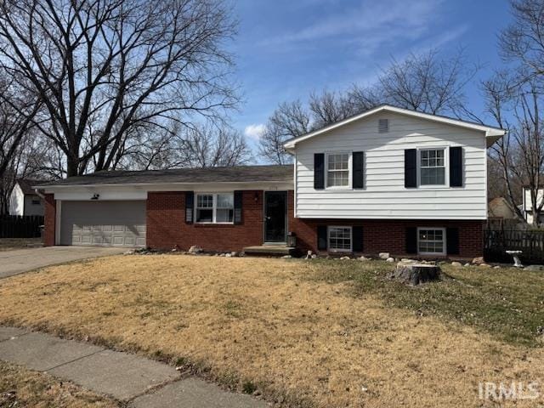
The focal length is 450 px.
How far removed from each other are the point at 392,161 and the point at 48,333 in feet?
37.0

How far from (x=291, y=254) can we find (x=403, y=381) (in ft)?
37.0

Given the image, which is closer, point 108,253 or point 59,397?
point 59,397

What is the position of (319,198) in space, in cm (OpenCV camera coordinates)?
(164, -19, 1564)

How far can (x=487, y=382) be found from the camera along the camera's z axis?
4.52 metres

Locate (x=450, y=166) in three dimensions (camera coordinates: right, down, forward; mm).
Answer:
(5607, -1185, 14070)

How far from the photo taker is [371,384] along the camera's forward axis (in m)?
4.57

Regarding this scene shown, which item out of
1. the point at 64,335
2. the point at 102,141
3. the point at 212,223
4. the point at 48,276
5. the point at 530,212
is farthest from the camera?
the point at 530,212

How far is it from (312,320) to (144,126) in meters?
27.8

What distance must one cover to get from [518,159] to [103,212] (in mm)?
33524

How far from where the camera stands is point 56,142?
2978cm

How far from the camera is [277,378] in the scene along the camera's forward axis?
4.80 m

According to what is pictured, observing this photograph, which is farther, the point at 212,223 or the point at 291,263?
the point at 212,223

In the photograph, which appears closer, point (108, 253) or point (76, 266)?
point (76, 266)

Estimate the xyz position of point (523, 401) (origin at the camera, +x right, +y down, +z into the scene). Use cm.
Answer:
(232, 183, 415)

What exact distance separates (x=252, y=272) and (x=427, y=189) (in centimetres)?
697

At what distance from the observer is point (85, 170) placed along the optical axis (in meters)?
35.4

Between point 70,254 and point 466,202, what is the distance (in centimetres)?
1405

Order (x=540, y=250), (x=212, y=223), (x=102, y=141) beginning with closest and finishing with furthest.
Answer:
(x=540, y=250), (x=212, y=223), (x=102, y=141)

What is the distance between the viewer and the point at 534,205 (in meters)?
31.7

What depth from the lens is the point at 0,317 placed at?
7.89 m

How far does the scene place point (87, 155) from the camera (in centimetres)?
3014

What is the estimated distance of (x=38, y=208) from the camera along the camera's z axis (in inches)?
2051
